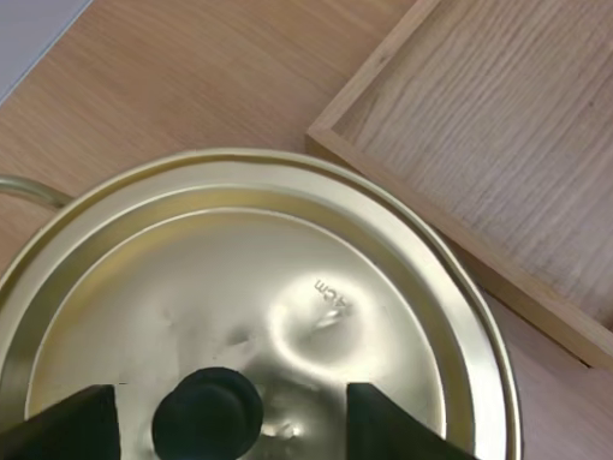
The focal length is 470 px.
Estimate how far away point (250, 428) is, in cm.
12.6
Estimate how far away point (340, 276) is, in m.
0.15
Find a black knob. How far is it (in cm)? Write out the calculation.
Location: (207, 420)
Edges: (173, 389), (241, 457)
Apparent size = sqrt((241 - 173)^2 + (457 - 389)^2) = 96 px
Real size: about 2.5 cm
Distance = focal length * real size / apparent size = 470 * 2.5 / 96 = 12.2 cm
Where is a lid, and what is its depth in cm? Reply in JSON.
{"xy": [369, 312], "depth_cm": 14.4}
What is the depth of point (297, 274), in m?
0.15
